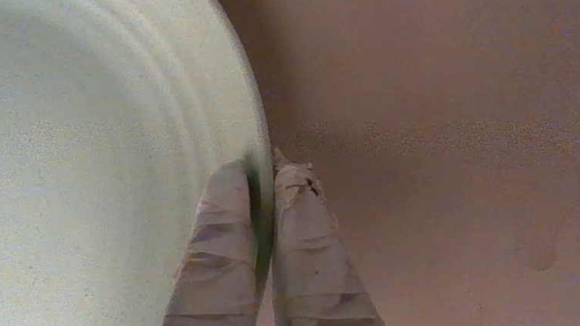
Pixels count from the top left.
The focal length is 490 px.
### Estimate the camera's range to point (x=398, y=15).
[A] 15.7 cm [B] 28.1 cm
A

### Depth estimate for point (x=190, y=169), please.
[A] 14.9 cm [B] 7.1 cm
A

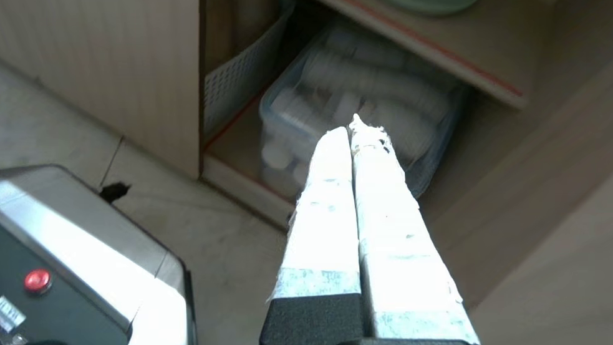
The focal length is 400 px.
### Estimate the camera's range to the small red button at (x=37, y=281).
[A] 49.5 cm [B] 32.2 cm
A

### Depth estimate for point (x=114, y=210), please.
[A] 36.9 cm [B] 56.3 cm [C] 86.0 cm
B

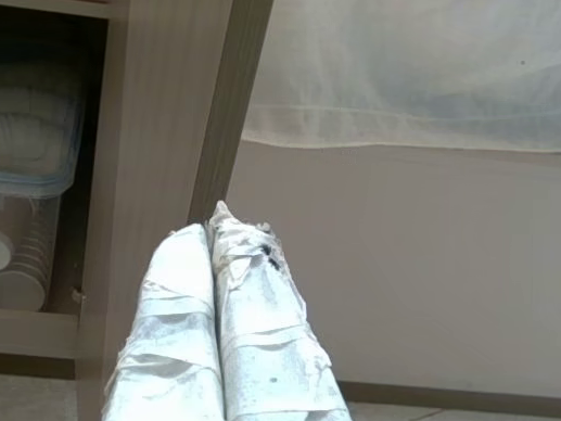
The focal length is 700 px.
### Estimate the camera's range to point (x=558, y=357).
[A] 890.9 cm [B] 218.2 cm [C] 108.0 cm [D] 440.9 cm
C

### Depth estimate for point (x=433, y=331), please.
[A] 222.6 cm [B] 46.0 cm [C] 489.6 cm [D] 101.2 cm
D

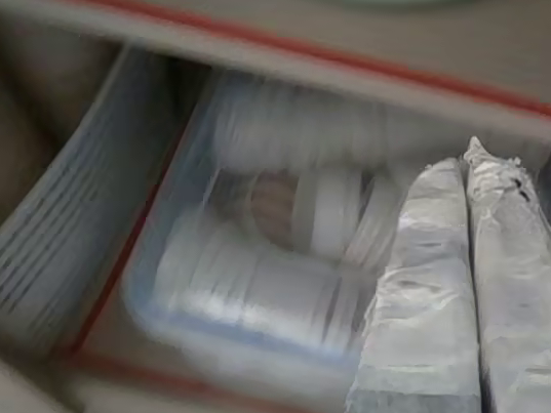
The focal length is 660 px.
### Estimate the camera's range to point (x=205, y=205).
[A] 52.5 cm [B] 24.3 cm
A

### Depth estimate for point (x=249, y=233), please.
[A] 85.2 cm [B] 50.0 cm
B

